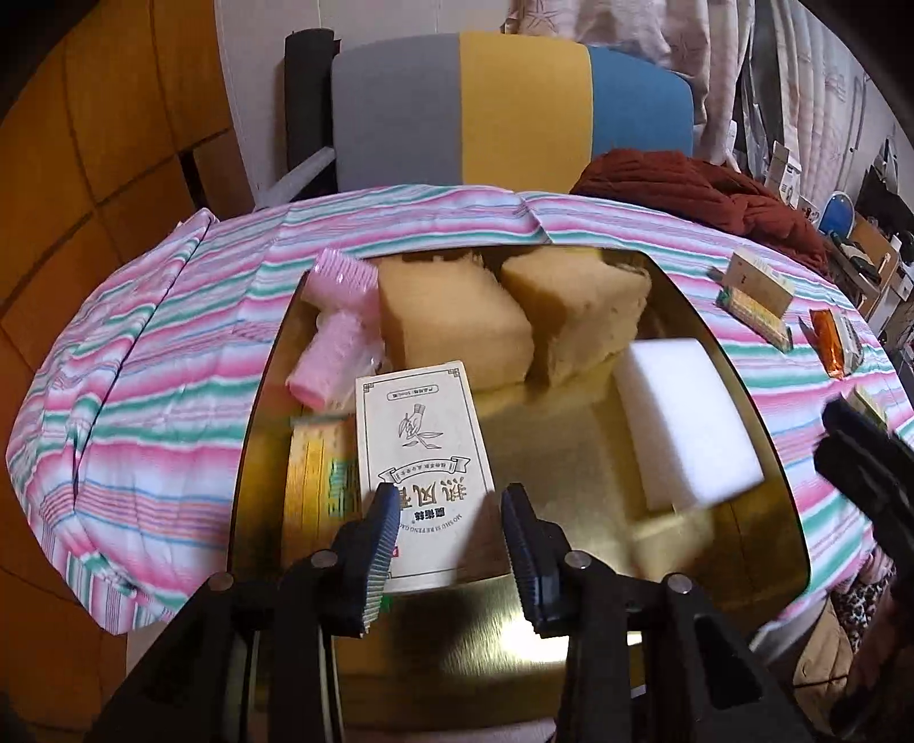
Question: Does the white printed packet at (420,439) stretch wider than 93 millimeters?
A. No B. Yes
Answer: A.

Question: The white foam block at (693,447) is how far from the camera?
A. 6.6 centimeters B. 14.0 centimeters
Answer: B.

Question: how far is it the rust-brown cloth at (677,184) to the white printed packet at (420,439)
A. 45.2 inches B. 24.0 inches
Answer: B.

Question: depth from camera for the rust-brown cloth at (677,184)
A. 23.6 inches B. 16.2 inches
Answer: B.

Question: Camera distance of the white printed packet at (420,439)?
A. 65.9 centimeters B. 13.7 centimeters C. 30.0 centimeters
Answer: B.

